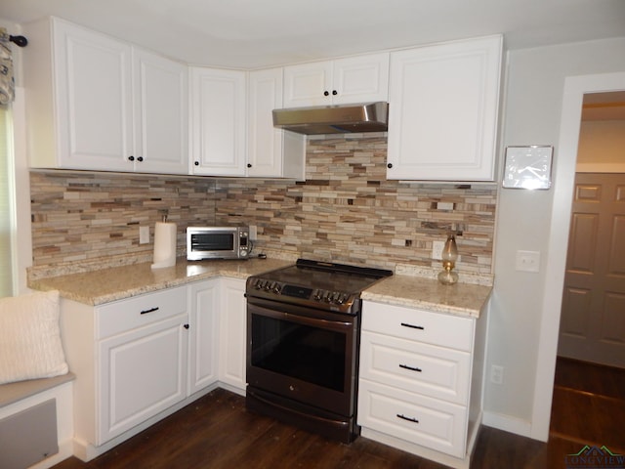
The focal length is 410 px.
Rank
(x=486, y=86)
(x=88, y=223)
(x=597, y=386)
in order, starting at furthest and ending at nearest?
(x=597, y=386) > (x=88, y=223) > (x=486, y=86)

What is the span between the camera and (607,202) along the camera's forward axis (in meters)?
3.55

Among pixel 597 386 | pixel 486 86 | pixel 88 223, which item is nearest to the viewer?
pixel 486 86

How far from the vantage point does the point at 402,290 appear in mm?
2264

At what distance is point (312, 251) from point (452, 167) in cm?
121

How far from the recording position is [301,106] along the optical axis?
2.62 m

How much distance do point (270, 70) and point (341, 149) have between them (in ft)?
2.30

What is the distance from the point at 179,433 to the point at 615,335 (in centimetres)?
366

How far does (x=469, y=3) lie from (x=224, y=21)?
3.74 feet

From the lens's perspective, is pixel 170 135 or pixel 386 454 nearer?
pixel 386 454

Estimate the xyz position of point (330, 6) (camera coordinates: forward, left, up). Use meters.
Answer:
(1.82, -0.08, 1.01)

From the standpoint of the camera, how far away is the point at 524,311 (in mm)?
2402

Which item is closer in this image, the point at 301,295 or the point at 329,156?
the point at 301,295

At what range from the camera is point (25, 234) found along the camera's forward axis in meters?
2.21

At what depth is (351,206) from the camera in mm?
2855

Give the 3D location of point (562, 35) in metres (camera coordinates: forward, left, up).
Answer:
(2.06, -1.26, 1.01)

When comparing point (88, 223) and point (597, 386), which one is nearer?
point (88, 223)

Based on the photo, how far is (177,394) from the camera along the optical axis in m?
2.48

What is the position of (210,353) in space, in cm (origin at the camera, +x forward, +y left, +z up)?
(271, 68, -79)

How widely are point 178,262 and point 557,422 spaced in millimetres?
2715

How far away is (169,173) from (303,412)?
1.71 m

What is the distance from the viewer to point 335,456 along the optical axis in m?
2.19

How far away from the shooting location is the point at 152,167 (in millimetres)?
2529
